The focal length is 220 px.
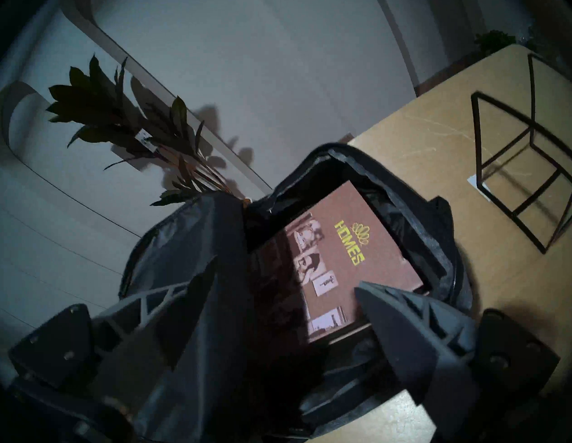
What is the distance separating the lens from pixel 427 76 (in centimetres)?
144.4

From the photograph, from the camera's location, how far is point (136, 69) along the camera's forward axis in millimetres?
1067

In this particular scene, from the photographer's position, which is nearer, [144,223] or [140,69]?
[140,69]

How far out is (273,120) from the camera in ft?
5.036

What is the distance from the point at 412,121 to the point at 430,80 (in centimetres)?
160.9

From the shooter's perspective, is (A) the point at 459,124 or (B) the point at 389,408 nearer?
(B) the point at 389,408

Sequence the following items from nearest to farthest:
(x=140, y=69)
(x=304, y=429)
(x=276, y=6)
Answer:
(x=304, y=429) → (x=276, y=6) → (x=140, y=69)

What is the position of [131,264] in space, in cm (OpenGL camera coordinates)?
(-21.4, -6.0, -28.5)

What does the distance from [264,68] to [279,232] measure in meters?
1.357

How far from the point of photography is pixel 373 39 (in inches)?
43.01

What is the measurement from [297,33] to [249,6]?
340 mm

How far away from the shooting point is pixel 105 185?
1.592 meters

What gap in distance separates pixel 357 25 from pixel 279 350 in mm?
1509

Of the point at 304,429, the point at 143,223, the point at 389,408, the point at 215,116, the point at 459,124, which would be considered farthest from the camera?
the point at 143,223

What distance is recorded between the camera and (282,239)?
0.345 meters

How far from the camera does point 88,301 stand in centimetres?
164.4

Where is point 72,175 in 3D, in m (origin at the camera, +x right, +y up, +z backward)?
(-1.702, 0.368, -1.458)

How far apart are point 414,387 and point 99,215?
2.410 m

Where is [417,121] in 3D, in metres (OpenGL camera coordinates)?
(0.234, 0.177, -0.363)

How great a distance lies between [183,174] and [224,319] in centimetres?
123.2

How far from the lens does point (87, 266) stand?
1787 millimetres

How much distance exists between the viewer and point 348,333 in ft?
0.759

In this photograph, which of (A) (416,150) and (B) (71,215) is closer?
(A) (416,150)
